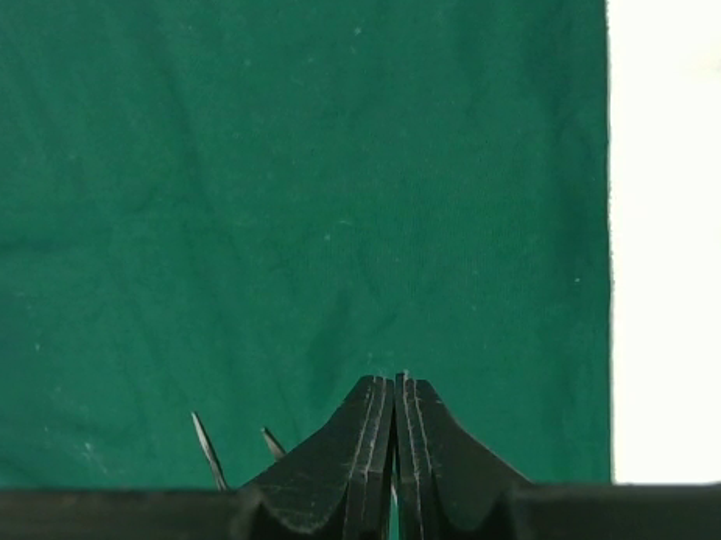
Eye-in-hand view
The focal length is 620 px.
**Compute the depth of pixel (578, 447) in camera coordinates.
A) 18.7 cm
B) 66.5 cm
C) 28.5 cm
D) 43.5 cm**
C

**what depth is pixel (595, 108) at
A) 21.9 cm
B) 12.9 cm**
A

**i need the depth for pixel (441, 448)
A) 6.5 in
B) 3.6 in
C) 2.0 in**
B

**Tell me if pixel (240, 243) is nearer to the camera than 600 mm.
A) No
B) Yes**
B

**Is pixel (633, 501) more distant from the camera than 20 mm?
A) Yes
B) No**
A

